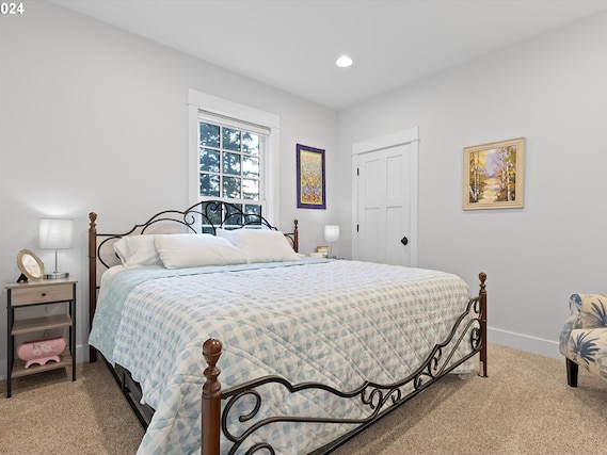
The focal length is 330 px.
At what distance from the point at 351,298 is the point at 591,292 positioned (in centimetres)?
233

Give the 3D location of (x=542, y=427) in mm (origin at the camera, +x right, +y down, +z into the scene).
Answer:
(1290, 1080, 1724)

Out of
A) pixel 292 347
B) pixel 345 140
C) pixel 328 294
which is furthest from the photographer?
pixel 345 140

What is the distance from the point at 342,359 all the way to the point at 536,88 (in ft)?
9.95

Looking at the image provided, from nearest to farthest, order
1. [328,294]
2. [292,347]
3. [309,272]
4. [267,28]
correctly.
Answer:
1. [292,347]
2. [328,294]
3. [309,272]
4. [267,28]

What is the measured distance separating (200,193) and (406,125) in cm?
251

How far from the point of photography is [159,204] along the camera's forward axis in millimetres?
3174

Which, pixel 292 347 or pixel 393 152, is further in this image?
pixel 393 152

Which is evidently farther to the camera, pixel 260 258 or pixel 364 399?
pixel 260 258

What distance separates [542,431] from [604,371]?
1.62 ft

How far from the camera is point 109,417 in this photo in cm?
192

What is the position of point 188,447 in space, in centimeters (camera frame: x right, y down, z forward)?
(-37, 71, 108)

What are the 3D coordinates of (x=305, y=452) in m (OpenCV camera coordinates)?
(0.01, 0.88, 1.29)

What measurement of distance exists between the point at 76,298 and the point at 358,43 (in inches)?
128

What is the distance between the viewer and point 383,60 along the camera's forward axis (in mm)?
3351

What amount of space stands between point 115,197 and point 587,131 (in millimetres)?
4000

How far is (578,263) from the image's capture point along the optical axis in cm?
265

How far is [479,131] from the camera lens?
3269mm

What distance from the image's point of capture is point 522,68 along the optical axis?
2.98 metres

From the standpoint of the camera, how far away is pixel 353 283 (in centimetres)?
184

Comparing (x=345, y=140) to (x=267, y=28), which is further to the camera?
(x=345, y=140)

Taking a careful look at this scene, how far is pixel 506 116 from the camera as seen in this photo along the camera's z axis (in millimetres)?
3079

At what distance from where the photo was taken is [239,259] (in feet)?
9.25
